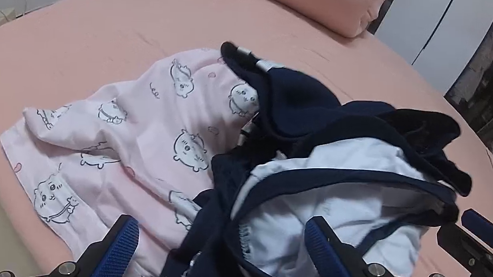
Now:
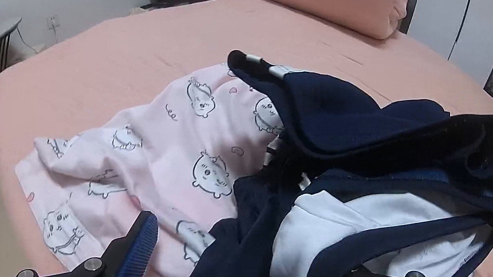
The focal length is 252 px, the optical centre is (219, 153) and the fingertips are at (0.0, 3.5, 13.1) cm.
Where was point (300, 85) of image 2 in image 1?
[279, 80]
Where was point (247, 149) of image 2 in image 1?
[222, 130]
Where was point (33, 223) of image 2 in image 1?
[22, 194]
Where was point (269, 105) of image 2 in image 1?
[244, 92]
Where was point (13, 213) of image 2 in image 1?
out of view
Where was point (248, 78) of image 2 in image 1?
[237, 67]
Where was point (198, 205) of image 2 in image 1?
[181, 177]
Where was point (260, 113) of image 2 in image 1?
[235, 98]
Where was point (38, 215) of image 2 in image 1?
[26, 186]
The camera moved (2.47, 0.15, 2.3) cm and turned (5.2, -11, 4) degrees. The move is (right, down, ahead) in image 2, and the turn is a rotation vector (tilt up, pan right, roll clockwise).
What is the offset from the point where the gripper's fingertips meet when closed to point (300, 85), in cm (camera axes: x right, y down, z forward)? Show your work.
Match in image 1: (279, 80)
Lens distortion: small
With the camera's turn undone = (279, 80) rotated by (-5.2, 11, -4) degrees = (326, 95)
Parallax in x = 326 - 300 = 26 px
Pixels from centre = 326 - 219 = 107 px
Depth = (focal length * move right - pixels from centre * move ahead) / parallax = (252 * 2.47 - 107 * 2.3) / 26 = (622.44 - 246.1) / 26 = 376.34 / 26 = 14.5 cm
Right of the camera ≈ 4.9 cm
Down from the camera ≈ -4.2 cm
From the fingertips = (right, down, depth) - fingertips = (4.9, -4.2, 14.5) - (0.0, 3.5, 13.1) = (4.9, -7.7, 1.4) cm
Would the fingertips close on that exact spot? no
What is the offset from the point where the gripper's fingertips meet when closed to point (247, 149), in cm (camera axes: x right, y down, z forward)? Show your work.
Match in image 1: (222, 130)
Lens distortion: small
With the camera's turn undone = (222, 130) rotated by (-5.2, 11, -4) degrees = (270, 151)
Parallax in x = 270 - 247 = 23 px
Pixels from centre = 270 - 219 = 51 px
Depth = (focal length * move right - pixels from centre * move ahead) / parallax = (252 * 2.47 - 51 * 2.3) / 23 = (622.44 - 117.3) / 23 = 505.14 / 23 = 22.0 cm
Right of the camera = (x - centre x) * depth / focal length = (247 - 219) * 22.0 / 252 = 2.4 cm
Down from the camera = (y - centre y) * depth / focal length = (149 - 153) * 22.0 / 252 = -0.3 cm
From the fingertips = (right, down, depth) - fingertips = (2.4, -0.3, 22.0) - (0.0, 3.5, 13.1) = (2.4, -3.8, 8.9) cm
Would the fingertips close on that exact spot? no
